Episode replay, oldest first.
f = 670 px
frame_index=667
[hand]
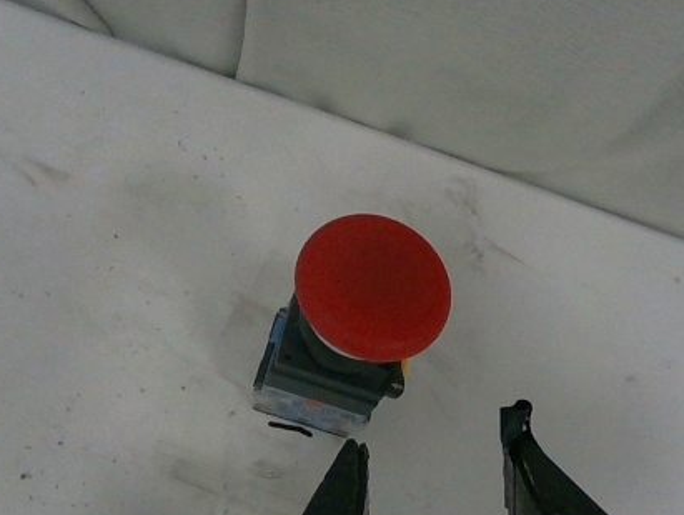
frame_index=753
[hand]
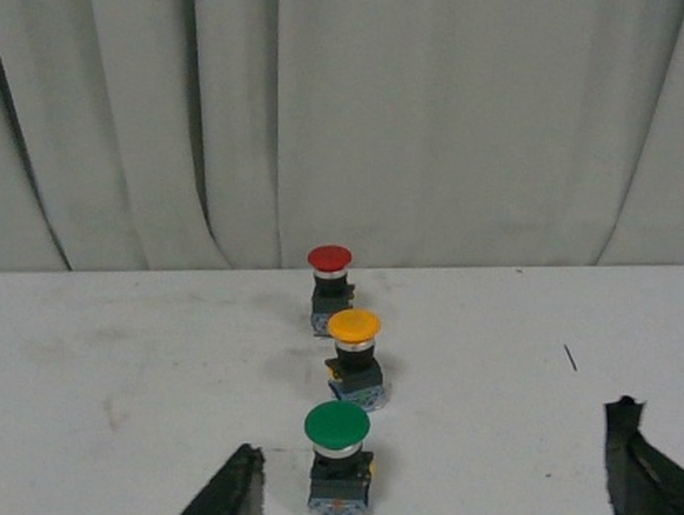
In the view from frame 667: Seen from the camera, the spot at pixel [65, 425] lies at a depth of 191 mm.
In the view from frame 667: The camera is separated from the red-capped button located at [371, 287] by 153 mm.
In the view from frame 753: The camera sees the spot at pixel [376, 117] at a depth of 605 mm.
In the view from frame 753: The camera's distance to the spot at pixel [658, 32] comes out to 564 mm.
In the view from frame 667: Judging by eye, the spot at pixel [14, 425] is 187 mm from the camera.
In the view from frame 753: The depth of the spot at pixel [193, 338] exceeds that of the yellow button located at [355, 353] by 124 mm.
